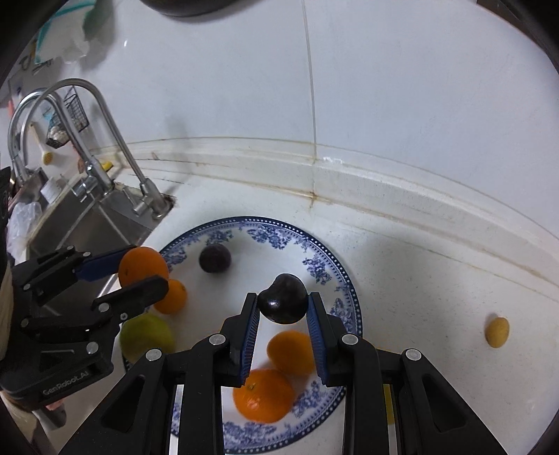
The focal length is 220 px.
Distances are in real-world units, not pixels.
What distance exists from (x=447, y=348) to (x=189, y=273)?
0.819 ft

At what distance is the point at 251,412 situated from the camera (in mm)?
100

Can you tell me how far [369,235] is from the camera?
0.21 meters

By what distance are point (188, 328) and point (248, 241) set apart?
10.1 centimetres

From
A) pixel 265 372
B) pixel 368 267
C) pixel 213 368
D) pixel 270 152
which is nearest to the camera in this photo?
pixel 213 368

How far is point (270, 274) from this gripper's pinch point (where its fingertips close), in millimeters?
61

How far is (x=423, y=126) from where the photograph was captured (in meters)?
0.14

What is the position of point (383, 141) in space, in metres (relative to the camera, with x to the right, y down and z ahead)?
(0.094, -0.093, 0.171)

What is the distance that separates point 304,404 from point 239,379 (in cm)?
8.7

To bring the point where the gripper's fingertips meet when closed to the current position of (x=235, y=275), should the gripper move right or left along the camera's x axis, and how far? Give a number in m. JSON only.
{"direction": "left", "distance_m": 0.044}

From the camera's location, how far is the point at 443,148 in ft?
0.46

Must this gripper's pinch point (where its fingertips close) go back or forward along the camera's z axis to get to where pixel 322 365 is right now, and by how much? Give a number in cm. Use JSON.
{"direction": "back", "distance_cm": 6.0}

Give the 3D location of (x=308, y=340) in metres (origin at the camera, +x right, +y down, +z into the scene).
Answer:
(0.017, 0.065, 0.130)

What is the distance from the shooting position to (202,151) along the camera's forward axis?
278 millimetres

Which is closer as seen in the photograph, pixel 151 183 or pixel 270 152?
pixel 270 152

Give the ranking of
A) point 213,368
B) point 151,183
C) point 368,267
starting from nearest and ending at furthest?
point 213,368
point 368,267
point 151,183

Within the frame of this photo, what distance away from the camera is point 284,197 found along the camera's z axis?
255mm

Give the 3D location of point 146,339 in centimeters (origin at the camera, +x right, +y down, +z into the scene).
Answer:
(-10.0, 7.2, 12.3)

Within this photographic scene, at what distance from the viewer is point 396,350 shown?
13.7cm

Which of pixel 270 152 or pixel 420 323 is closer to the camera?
pixel 420 323

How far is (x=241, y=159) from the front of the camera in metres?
0.26

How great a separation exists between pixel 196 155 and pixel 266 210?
0.15 m

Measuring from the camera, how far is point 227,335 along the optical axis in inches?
3.17

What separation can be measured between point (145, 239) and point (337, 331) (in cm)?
28.4

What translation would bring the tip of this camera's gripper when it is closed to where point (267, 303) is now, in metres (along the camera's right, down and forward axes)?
(-0.009, -0.004, -0.022)

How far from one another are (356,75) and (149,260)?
0.21 metres

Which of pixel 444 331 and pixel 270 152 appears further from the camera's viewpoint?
pixel 270 152
